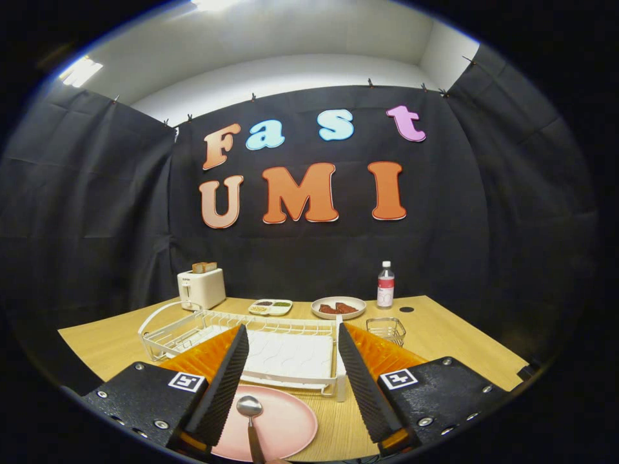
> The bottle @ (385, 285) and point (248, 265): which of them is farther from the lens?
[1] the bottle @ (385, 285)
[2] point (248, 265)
2
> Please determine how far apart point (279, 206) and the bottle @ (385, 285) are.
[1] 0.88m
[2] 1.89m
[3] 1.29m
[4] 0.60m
4
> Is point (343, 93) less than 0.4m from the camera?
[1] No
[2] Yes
1
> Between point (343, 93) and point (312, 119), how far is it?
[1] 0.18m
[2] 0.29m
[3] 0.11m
2
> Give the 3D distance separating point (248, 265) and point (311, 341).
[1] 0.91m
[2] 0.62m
2
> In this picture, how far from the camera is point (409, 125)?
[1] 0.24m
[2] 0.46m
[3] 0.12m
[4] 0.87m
4
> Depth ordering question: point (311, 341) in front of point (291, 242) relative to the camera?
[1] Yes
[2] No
1
